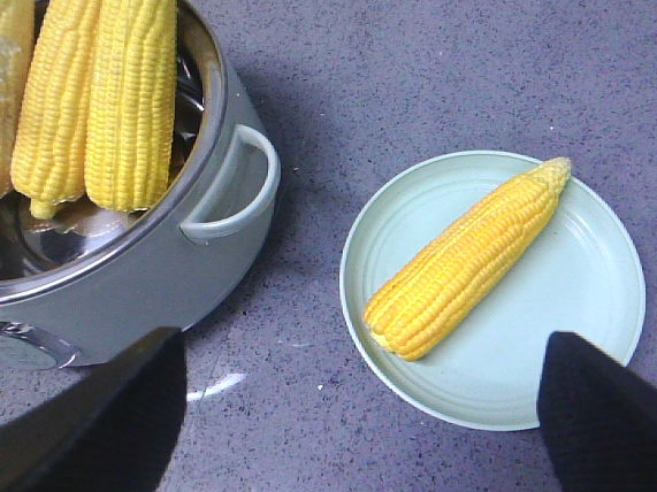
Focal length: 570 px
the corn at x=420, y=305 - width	4.7 cm
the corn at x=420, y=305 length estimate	17.8 cm
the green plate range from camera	38.8 cm
